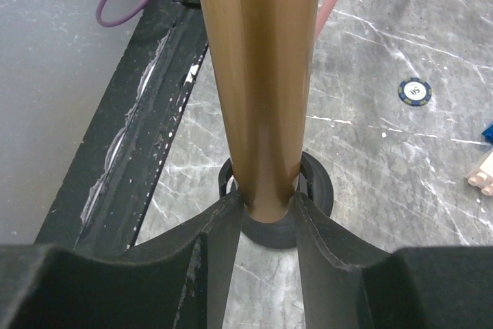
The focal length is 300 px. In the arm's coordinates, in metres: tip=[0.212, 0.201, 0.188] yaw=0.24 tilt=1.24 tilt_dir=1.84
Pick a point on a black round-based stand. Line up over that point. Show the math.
Black round-based stand: at (273, 236)
Where the gripper would land: (264, 200)
Error right in the picture ≈ -0.013 m (measured parallel to the ground, though from here the point appears right of the landing spot)
Error up in the picture ≈ 0.005 m (measured parallel to the ground, though from here the point appears below the landing spot)
Picture right, in the arm's axes = (cos(yaw), sin(yaw)) = (cos(0.24), sin(0.24)) = (0.971, 0.238)
Picture up, in the arm's axes = (-sin(yaw), cos(yaw)) = (-0.238, 0.971)
Move = error right * picture right + error up * picture up = -0.013 * (0.971, 0.238) + 0.005 * (-0.238, 0.971) = (-0.014, 0.002) m
Target = tip + move = (0.212, 0.201) + (-0.014, 0.002) = (0.198, 0.203) m
Distance to move = sqrt((-0.014)^2 + 0.002^2) = 0.014 m
Lined up to begin with (within 0.02 m)? 0.014 < 0.02, so yes
